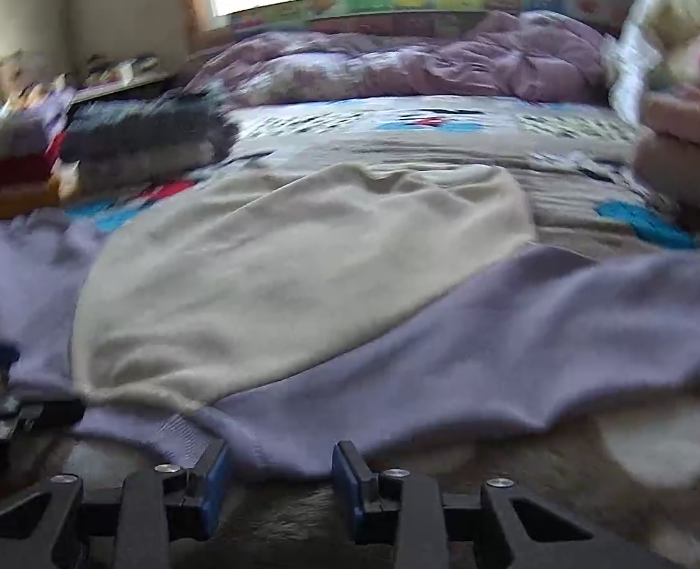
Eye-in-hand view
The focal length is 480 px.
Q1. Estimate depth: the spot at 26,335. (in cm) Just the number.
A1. 25.7

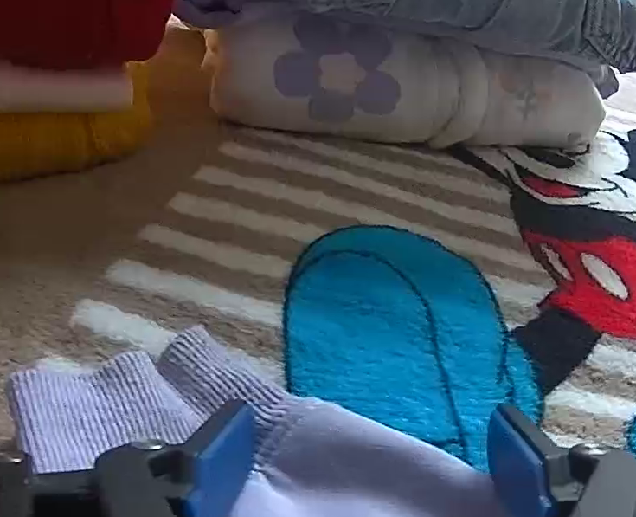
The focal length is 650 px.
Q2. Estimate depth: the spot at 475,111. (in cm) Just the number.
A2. 29.0

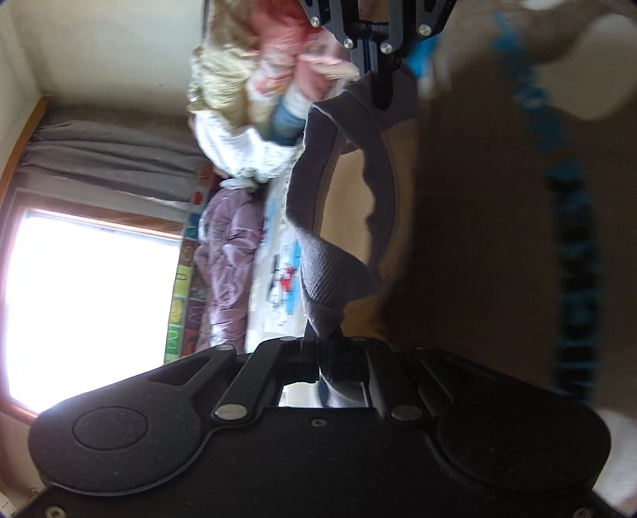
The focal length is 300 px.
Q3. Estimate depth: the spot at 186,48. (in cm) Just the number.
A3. 117.7

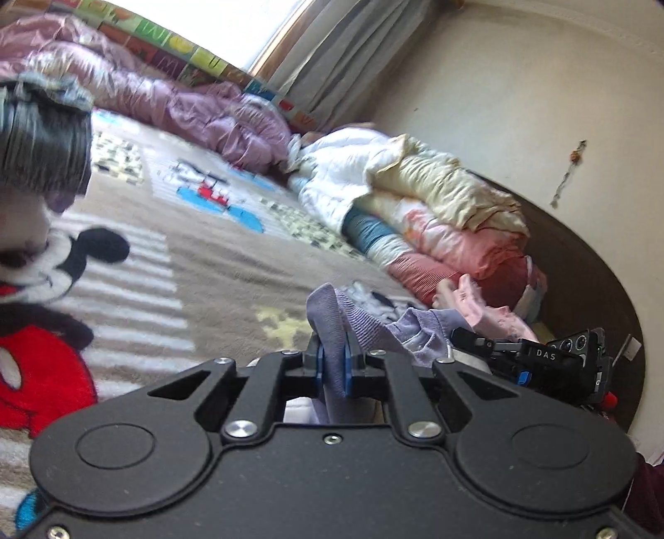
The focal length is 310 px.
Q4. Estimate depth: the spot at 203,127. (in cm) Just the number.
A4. 106.6

